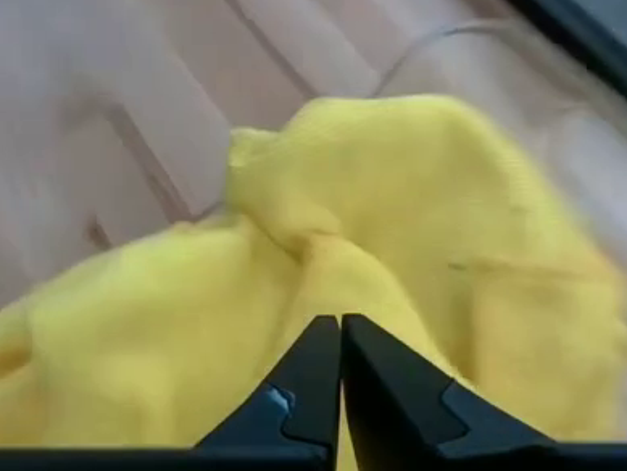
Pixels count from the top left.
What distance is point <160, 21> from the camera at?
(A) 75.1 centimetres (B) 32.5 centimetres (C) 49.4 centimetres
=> (B) 32.5 centimetres
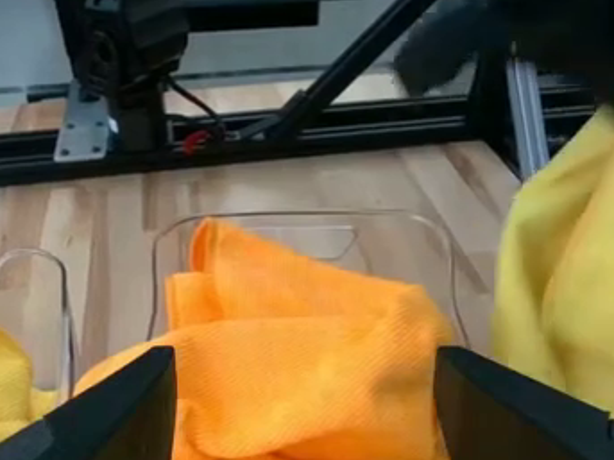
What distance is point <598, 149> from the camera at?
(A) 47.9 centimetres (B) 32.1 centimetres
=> (B) 32.1 centimetres
